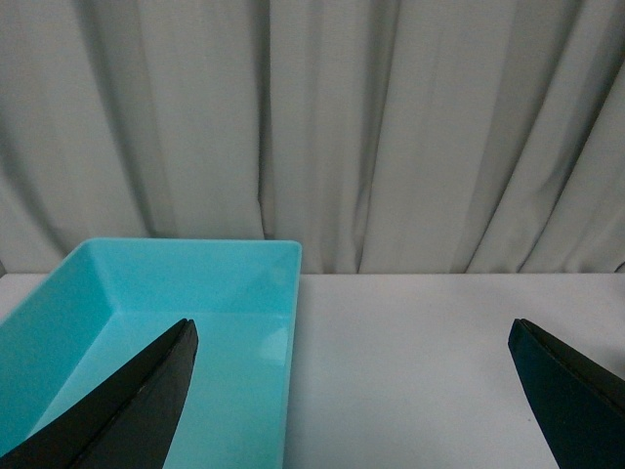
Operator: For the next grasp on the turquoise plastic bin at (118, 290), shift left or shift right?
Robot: Left.
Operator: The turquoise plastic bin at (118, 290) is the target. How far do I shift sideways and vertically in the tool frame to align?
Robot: Left 23.7 cm and down 21.2 cm.
